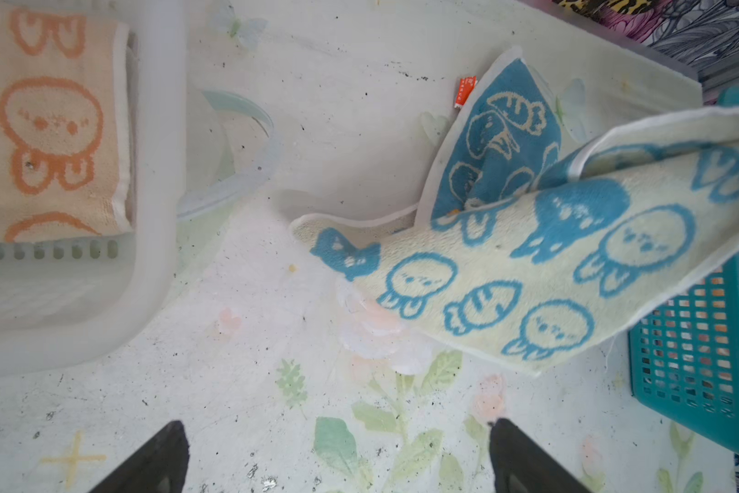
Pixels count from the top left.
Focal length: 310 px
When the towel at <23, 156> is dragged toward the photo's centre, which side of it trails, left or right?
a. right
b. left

b

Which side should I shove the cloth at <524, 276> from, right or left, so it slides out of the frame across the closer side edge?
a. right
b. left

b

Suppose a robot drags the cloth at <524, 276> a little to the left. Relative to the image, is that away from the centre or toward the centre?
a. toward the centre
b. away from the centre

a

